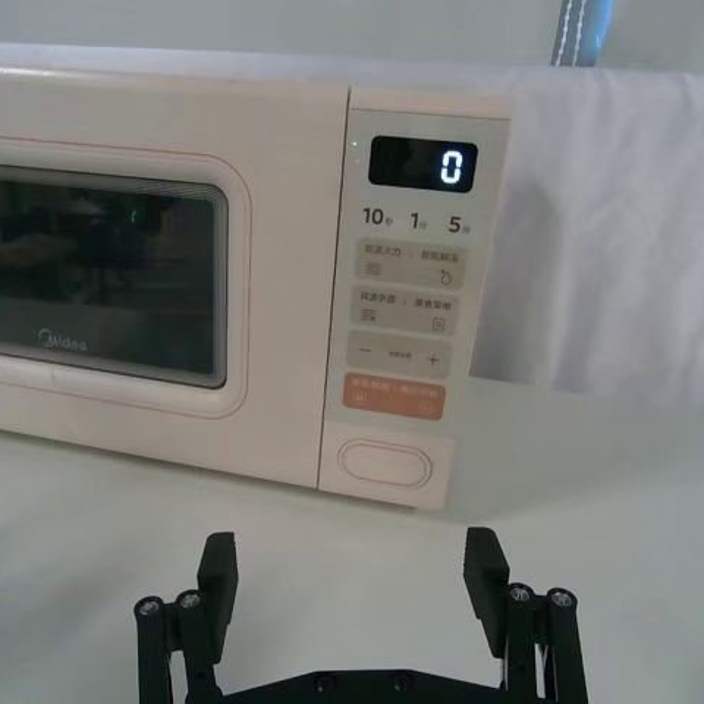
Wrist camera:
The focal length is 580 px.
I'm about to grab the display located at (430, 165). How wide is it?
Looks like 2.4 centimeters.

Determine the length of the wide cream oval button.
That's around 5.6 centimeters.

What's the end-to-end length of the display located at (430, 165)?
It's about 5.2 centimeters long.

